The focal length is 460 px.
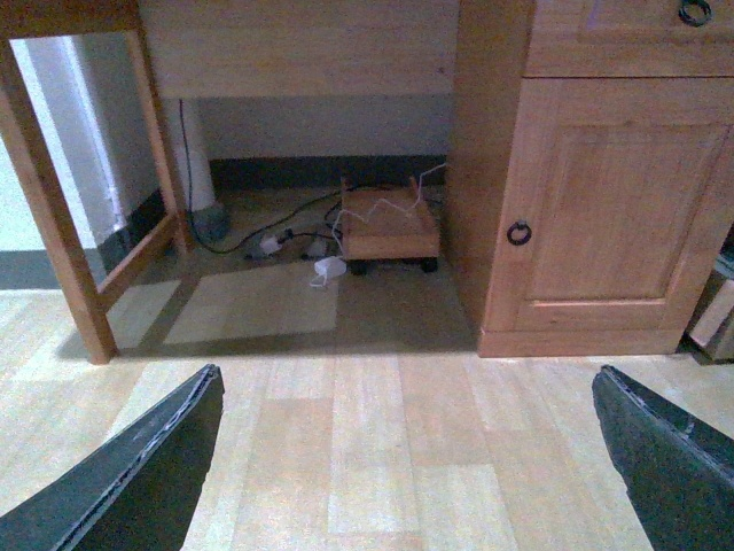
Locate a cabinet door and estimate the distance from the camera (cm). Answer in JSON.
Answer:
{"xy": [608, 195], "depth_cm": 76.3}

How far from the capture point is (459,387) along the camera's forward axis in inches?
34.07

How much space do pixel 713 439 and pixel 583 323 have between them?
0.878 m

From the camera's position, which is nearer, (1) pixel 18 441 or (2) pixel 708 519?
(2) pixel 708 519

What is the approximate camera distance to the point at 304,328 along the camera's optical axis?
40.87 inches

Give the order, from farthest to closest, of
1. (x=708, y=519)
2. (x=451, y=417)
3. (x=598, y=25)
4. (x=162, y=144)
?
(x=162, y=144), (x=451, y=417), (x=598, y=25), (x=708, y=519)

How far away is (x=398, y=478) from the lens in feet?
2.295

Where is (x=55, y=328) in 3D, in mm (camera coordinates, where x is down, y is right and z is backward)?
(107, -701, -1017)

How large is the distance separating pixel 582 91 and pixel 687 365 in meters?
0.588

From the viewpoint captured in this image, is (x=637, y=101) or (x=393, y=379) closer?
(x=637, y=101)

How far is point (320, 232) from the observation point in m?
1.457

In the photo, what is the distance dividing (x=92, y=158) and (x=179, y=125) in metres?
0.290

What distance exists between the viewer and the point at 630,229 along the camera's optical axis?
2.592ft

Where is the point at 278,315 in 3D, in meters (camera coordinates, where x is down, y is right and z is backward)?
(0.080, -0.212, -1.085)

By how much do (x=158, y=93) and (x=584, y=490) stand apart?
119.4cm

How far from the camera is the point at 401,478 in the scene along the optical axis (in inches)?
27.53

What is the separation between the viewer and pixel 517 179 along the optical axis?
0.743m

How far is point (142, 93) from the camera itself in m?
1.055
